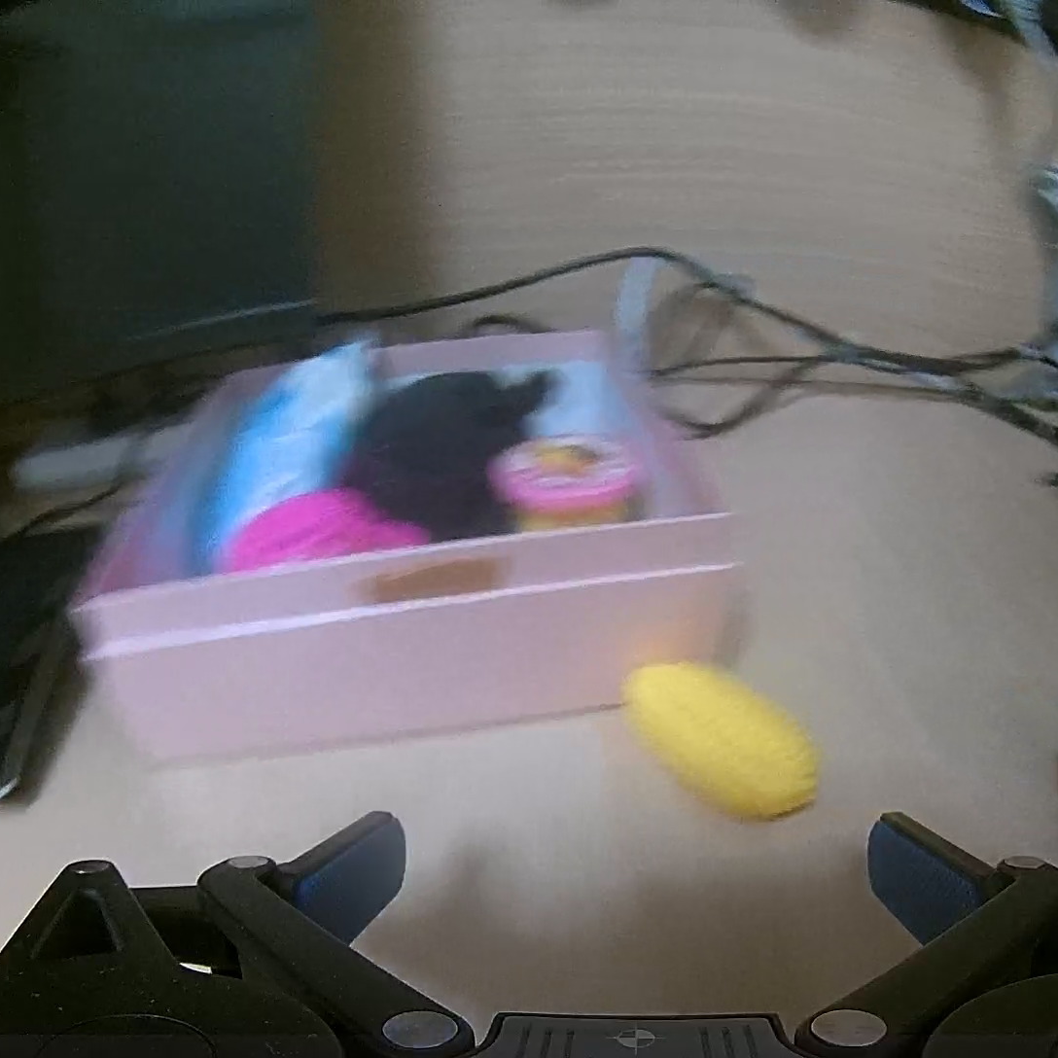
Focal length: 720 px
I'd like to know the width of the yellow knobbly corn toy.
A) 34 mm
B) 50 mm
A) 34 mm
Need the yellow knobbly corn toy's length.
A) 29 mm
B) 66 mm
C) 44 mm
B) 66 mm
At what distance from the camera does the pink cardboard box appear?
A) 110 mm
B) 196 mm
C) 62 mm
B) 196 mm
